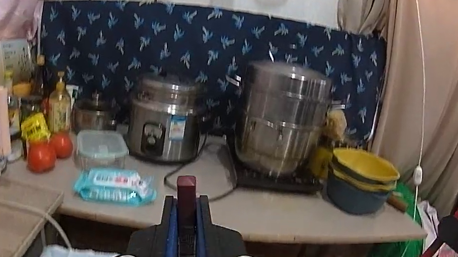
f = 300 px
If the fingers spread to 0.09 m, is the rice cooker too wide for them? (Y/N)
Y
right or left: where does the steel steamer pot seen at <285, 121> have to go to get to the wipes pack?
Left
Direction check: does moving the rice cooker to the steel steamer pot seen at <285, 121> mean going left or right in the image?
Right
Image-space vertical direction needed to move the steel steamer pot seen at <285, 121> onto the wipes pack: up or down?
Down
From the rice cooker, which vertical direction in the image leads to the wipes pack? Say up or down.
Down
